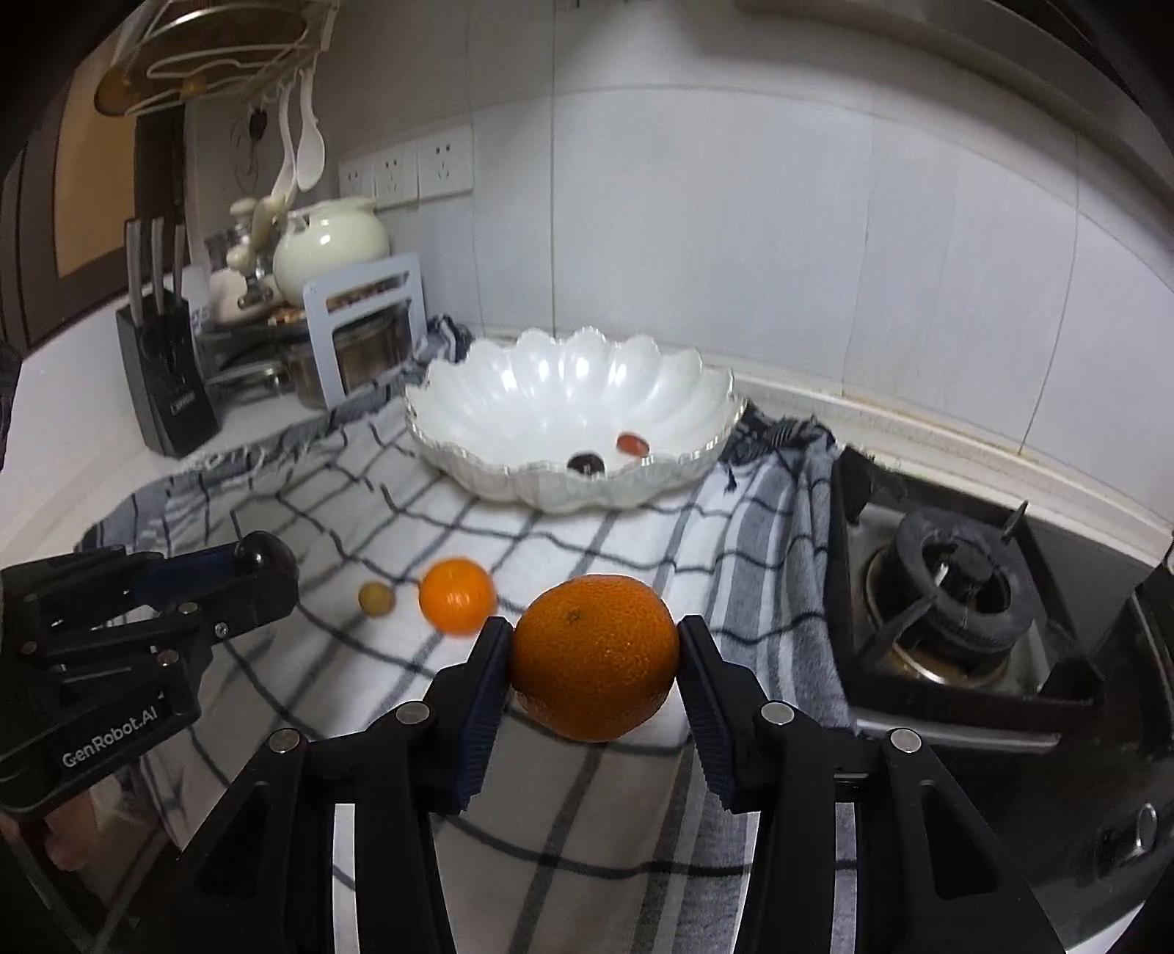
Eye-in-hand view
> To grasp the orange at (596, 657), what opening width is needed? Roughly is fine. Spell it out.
Four centimetres.
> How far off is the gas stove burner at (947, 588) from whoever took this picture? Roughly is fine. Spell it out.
Twenty-one centimetres.
